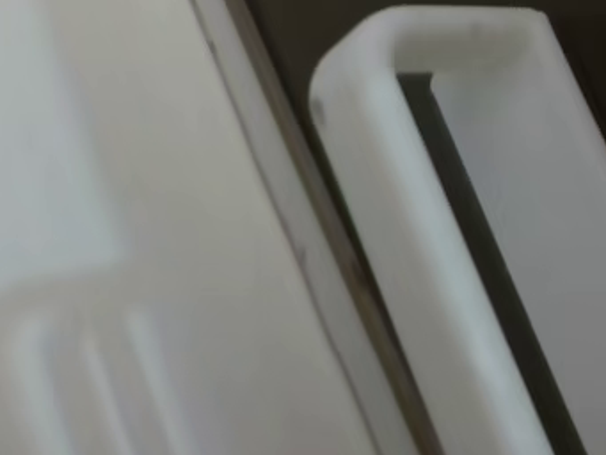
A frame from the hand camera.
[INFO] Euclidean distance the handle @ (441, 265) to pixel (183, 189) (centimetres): 7.5
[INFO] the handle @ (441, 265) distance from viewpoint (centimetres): 10.1
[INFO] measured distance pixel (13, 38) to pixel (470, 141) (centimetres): 7.7
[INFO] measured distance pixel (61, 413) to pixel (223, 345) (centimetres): 2.7
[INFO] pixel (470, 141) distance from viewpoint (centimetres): 13.2
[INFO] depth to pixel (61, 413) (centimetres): 14.4
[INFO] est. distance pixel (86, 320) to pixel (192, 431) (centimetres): 2.2
